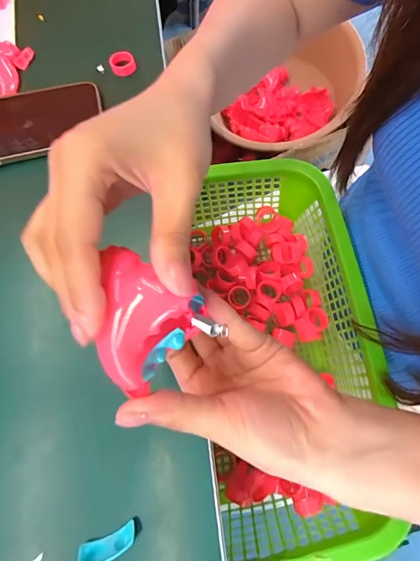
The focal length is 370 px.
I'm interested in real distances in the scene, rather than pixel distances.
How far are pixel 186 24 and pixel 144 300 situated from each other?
163.5cm

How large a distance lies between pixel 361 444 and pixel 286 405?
0.05 meters

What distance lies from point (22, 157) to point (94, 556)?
12.22 inches

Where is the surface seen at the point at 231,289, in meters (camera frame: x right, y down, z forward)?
(0.029, 0.005, 0.412)

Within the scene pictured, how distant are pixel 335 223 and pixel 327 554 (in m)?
0.27

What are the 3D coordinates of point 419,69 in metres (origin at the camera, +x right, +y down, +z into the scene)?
(0.110, -0.110, 0.162)

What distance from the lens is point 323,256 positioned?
1.265 ft

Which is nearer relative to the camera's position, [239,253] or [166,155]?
[166,155]

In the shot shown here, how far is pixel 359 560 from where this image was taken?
287mm

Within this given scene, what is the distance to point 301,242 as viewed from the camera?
0.42 meters

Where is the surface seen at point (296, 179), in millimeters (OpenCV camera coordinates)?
(99, -114, 380)

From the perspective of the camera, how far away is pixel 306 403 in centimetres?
21.7

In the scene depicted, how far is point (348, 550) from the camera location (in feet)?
0.95

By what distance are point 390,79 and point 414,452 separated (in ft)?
0.71

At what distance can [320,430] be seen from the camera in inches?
8.23

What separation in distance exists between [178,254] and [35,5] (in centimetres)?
58.2

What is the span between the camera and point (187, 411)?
0.20m

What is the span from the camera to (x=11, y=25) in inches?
18.28

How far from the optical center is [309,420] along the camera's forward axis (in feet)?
0.69
